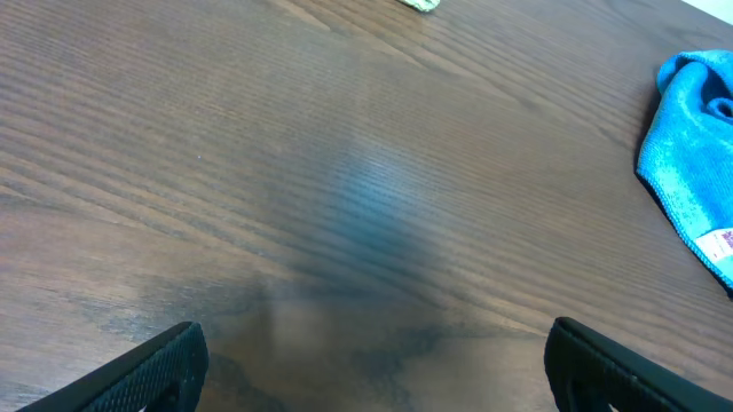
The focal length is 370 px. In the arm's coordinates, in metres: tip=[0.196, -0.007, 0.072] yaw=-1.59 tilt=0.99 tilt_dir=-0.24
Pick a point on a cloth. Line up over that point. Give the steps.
Cloth: at (693, 172)
Going straight down, the gripper lands at: (306, 366)
Error right in the picture ≈ 0.287 m
Error up in the picture ≈ 0.150 m
Picture right, in the arm's axes = (cos(yaw), sin(yaw)) = (cos(-1.59), sin(-1.59)) = (-0.019, -1.000)
Picture up, in the arm's axes = (-sin(yaw), cos(yaw)) = (1.000, -0.019)
Move = error right × picture right + error up × picture up = 0.287 × (-0.019, -1.000) + 0.150 × (1.000, -0.019) = (0.145, -0.290) m
New position = tip + move = (0.196, -0.007) + (0.145, -0.290) = (0.341, -0.297) m
Distance to move = √(0.145² + (-0.290)²) = 0.324 m
Lined up before the move (within 0.02 m)? 0.324 ≥ 0.02, so no
